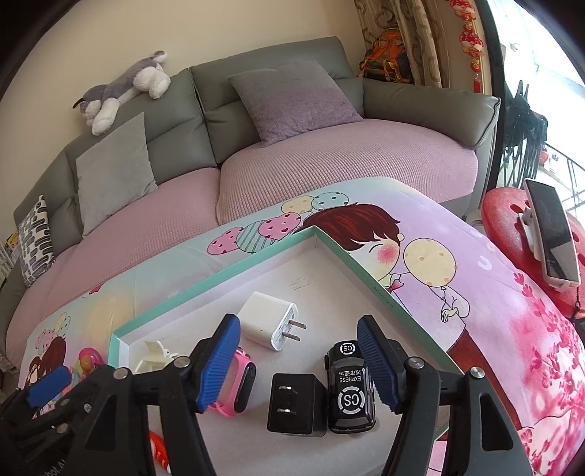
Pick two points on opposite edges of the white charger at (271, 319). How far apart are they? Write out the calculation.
Physical size ≈ 4.3 cm
Edges: (261, 345), (280, 299)
Apparent size = √((280 - 261)² + (345 - 299)²) = 50 px
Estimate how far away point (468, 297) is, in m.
0.165
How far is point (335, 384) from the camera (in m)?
0.131
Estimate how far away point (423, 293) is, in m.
0.185
